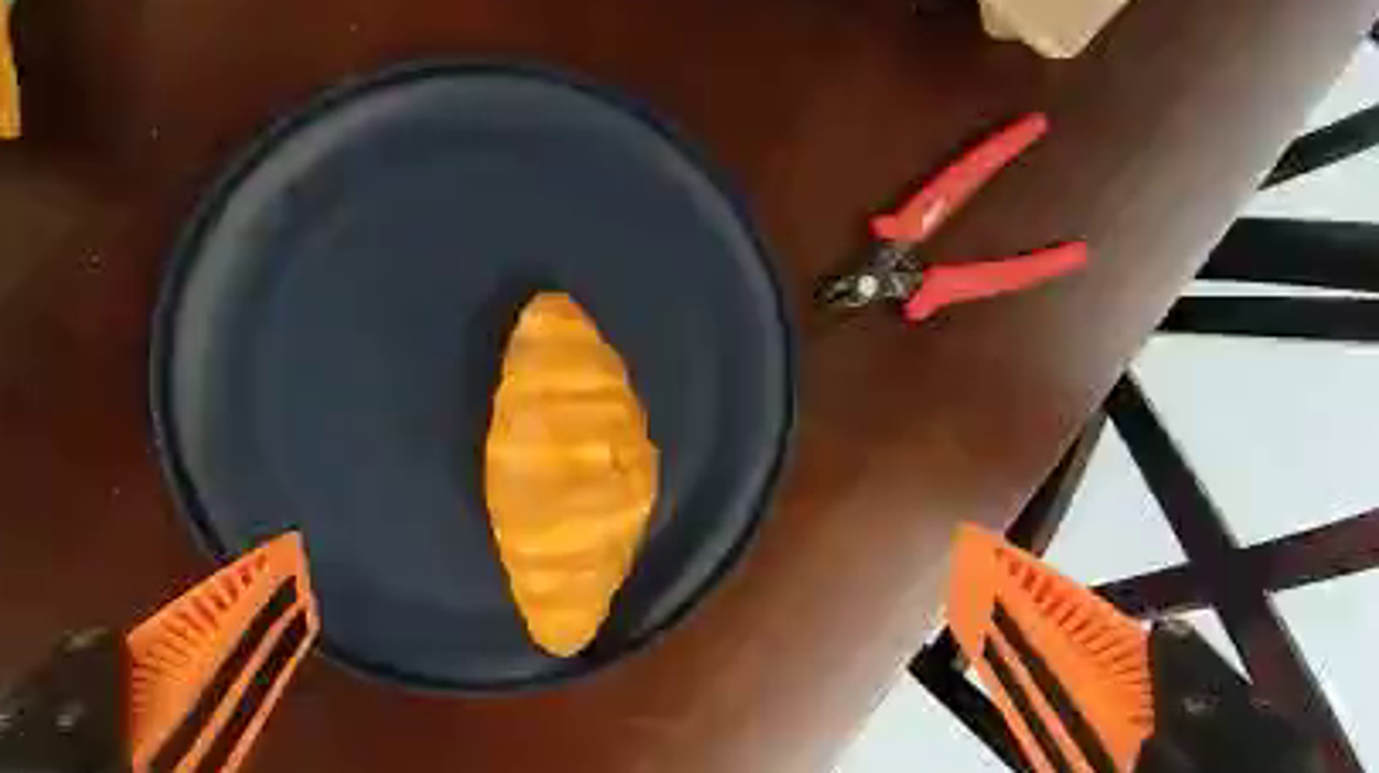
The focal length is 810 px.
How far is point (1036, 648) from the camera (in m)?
0.143
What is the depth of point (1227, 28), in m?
0.377
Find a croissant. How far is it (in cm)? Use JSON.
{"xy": [570, 461], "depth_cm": 30.9}
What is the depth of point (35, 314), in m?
0.328
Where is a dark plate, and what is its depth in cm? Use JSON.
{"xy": [349, 280], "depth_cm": 33.9}
